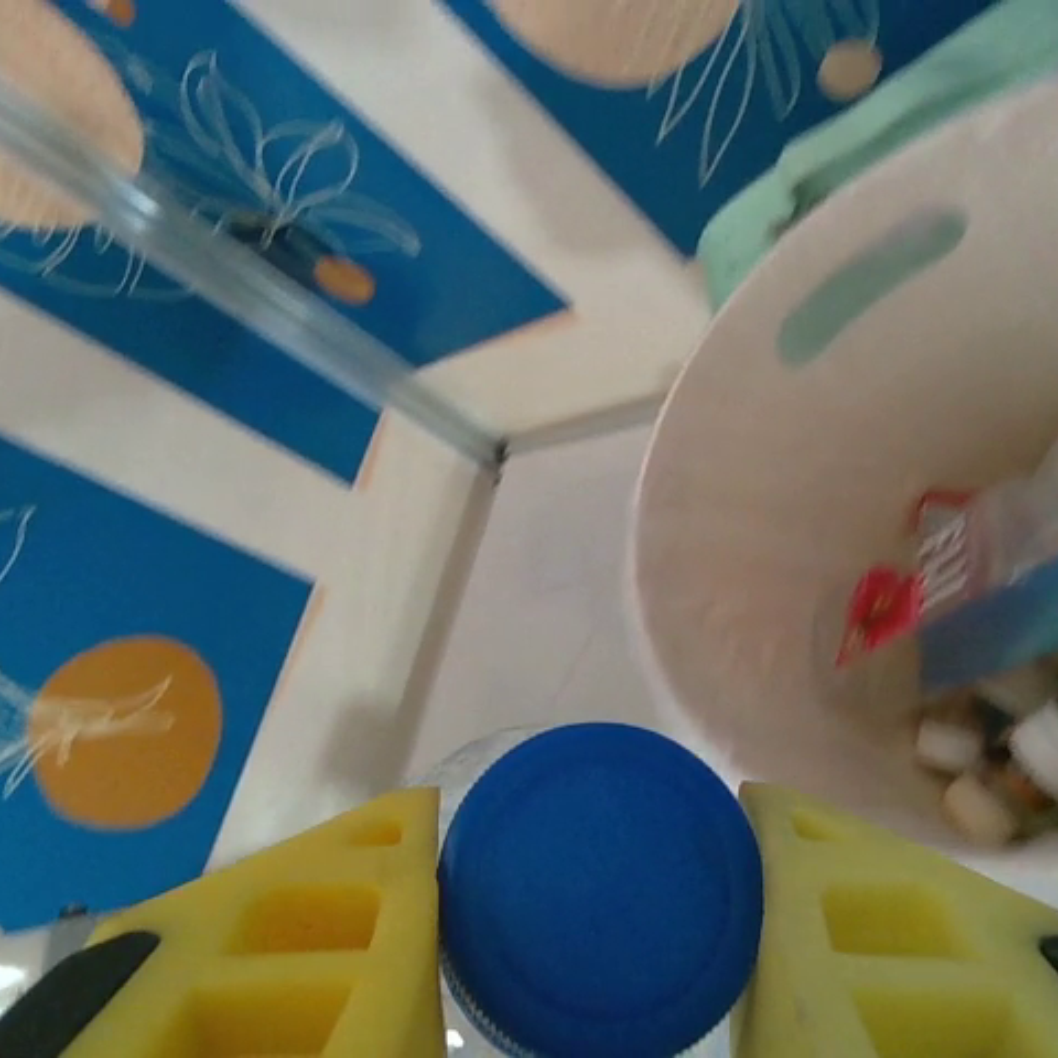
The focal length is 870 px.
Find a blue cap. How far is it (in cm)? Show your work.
Location: (600, 876)
Edges: (441, 890), (761, 890)
Size in pixels = 761 - 441 = 320 px
Physical size ~ 2.7 cm
Distance from the camera = focal length * physical size / size in pixels = 870 * 2.7 / 320 = 7.3 cm
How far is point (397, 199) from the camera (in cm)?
70.9
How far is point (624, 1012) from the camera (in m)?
0.070
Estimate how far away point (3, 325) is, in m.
0.702
